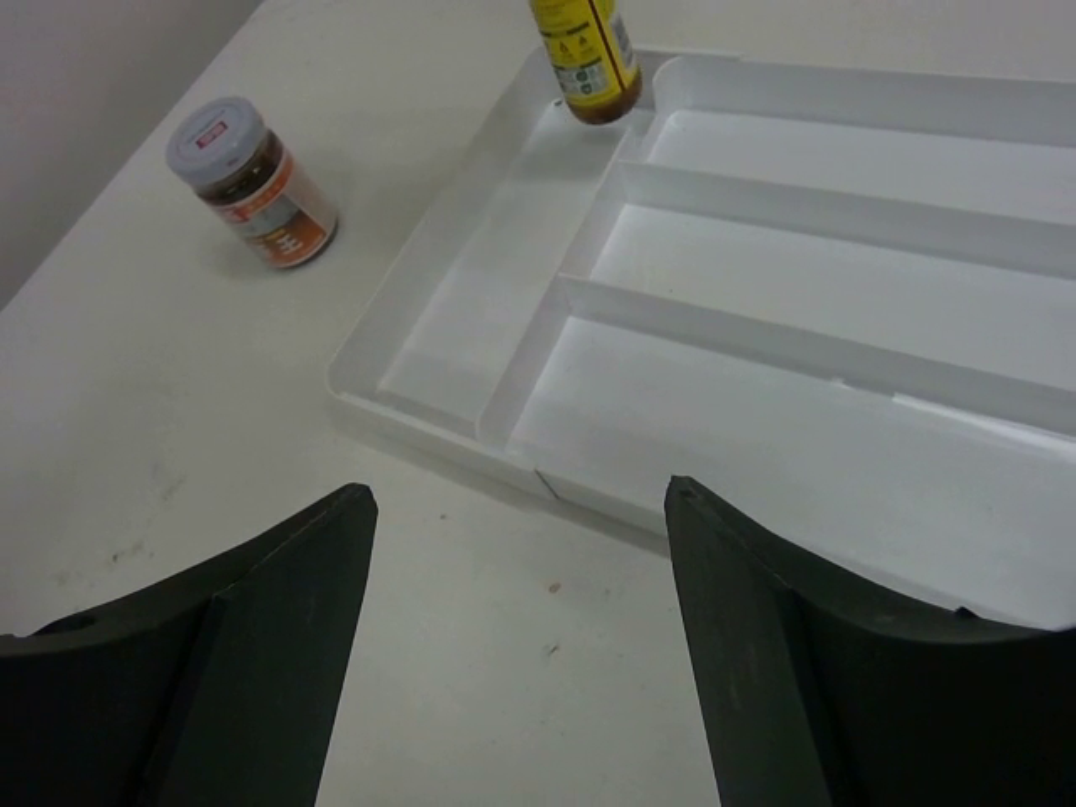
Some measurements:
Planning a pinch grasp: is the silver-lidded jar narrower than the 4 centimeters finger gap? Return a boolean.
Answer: false
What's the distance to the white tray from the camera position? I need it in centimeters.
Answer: 30.0 centimeters
